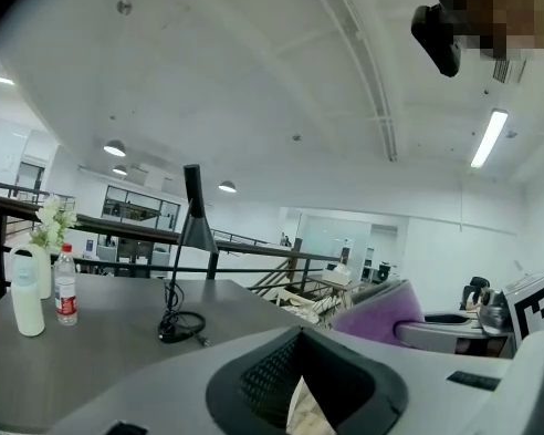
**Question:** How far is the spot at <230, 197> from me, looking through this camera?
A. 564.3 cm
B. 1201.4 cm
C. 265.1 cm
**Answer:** A.

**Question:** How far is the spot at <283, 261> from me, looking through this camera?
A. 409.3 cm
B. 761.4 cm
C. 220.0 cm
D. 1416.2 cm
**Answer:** A.

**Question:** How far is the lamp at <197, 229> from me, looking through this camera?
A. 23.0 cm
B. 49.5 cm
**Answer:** B.

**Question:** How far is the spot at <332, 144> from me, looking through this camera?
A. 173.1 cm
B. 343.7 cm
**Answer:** B.

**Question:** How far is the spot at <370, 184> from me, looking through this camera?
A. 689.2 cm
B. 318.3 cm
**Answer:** B.

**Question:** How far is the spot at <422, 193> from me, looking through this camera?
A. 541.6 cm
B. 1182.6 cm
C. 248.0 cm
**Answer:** C.

